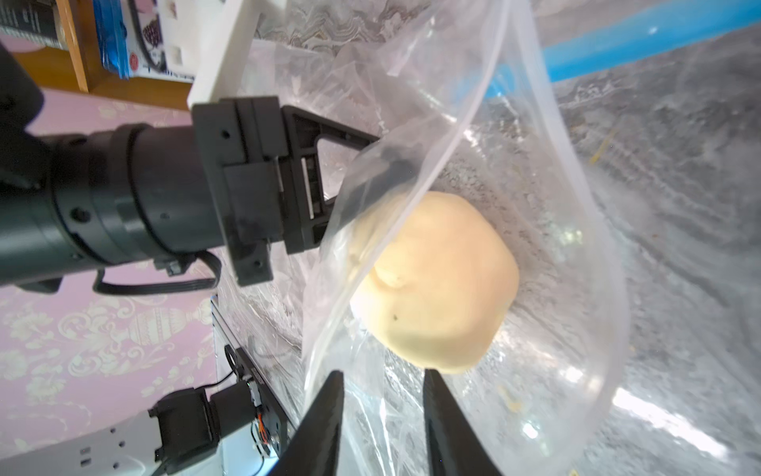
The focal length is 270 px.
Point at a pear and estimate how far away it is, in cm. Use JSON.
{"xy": [433, 280], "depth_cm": 11.1}
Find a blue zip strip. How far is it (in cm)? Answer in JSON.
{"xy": [641, 37], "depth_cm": 9.5}
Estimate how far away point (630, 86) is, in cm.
9.8
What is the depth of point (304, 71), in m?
0.252
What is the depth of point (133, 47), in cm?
35.6
